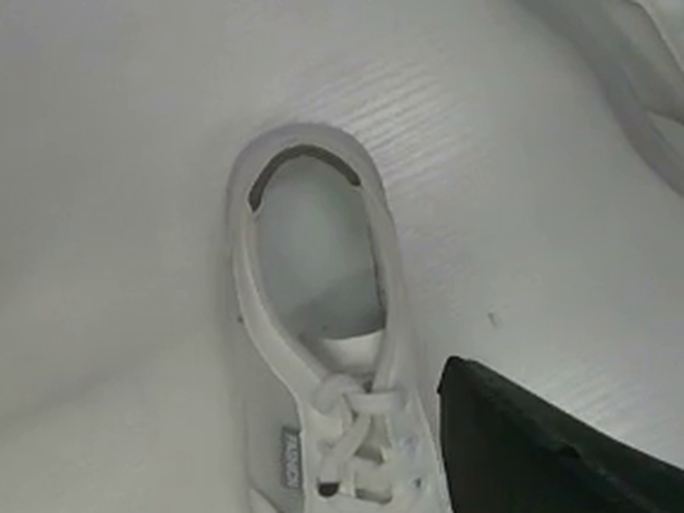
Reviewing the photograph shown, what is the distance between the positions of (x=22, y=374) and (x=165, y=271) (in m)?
0.083

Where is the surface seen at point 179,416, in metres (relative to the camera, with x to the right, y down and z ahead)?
(-0.076, 0.075, 0.430)

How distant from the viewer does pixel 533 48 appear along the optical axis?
0.443 metres

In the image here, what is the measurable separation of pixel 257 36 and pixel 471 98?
0.102m

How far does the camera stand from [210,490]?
1.412 ft

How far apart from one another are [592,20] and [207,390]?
0.232 meters

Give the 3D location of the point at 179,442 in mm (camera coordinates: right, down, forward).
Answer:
(-76, 87, 430)

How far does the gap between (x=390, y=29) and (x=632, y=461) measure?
35.5cm

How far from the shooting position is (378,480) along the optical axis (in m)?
0.384

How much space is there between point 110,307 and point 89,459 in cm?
7.2

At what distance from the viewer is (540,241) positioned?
44.1cm

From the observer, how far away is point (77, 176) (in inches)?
16.89

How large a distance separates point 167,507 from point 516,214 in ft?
0.685

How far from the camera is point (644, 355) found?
44.3 cm

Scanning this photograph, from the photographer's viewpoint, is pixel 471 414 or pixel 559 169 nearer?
pixel 471 414

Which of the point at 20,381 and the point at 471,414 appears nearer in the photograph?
the point at 471,414

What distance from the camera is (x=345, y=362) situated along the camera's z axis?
1.314 ft

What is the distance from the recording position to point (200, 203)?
0.433m

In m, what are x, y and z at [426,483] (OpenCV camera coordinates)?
(0.034, 0.093, 0.395)

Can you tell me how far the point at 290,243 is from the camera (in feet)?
1.426
